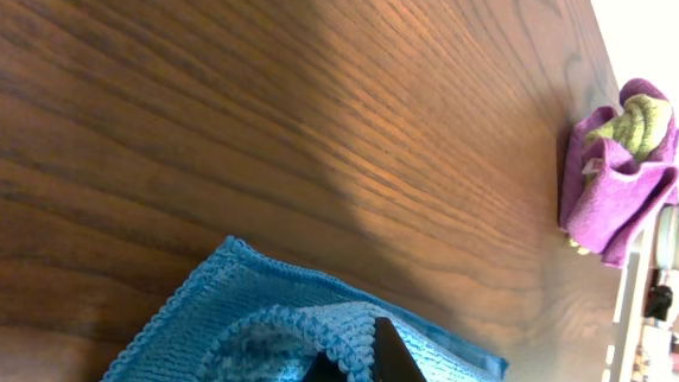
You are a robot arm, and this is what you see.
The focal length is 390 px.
between the spot at pixel <29, 282> and the spot at pixel <516, 369> which is further from camera
Answer:
The spot at pixel <516, 369> lies farther out.
Looking at this photo, what's the depth of the spot at pixel <268, 51>? A rough figure will do.
Answer:
Roughly 131mm from the viewpoint.
How far is the spot at pixel <176, 107> from where the picture was taken? A rough figure will do.
Answer:
I'd estimate 112mm.
What's the camera's distance to the spot at pixel <147, 183>? A rough figure will do.
Answer:
Close to 109mm.
distance from camera to the spot at pixel <90, 258>? A rough figure will do.
Answer:
I'd estimate 101mm.
I'd like the distance from the camera to the spot at pixel <509, 88>. A rough figure will do.
Answer:
268mm from the camera.
How far apart are the spot at pixel <516, 369> and the spot at pixel <268, 51> in real space, point to point? A rough figure will do.
Answer:
It comes to 354mm.
